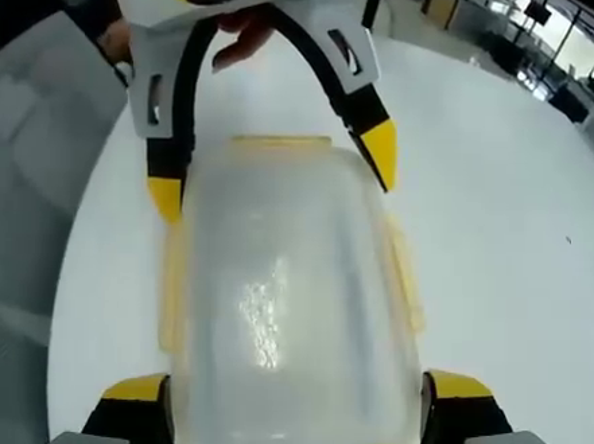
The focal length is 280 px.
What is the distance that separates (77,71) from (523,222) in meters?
0.56

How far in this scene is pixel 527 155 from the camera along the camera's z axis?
1.182 feet

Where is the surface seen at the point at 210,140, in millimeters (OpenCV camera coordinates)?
(-85, -82, 267)

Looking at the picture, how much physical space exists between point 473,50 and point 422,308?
4689mm

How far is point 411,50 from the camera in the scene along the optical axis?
1.640ft

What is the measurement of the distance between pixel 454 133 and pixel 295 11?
31.5cm

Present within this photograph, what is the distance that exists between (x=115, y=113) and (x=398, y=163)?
0.34 m

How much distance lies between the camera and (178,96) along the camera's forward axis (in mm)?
132

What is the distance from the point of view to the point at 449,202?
262 millimetres

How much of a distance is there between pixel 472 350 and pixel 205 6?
28.0 centimetres

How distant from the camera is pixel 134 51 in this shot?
0.11m

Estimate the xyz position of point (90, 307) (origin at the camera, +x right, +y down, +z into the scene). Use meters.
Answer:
(-0.155, 0.061, 0.167)

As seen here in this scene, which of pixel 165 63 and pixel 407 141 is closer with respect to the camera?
pixel 165 63

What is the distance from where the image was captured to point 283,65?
37.0 centimetres

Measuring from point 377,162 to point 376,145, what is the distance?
0.01 meters

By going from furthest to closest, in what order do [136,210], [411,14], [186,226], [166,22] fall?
[411,14] → [136,210] → [186,226] → [166,22]

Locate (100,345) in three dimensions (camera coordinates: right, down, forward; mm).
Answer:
(-141, 85, 154)

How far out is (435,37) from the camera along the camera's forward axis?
2.94 metres

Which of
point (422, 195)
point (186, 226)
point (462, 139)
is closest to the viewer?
point (186, 226)

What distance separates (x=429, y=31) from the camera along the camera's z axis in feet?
9.91

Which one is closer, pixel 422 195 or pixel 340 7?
pixel 340 7

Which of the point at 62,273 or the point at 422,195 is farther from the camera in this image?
the point at 422,195

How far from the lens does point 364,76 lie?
0.423 ft
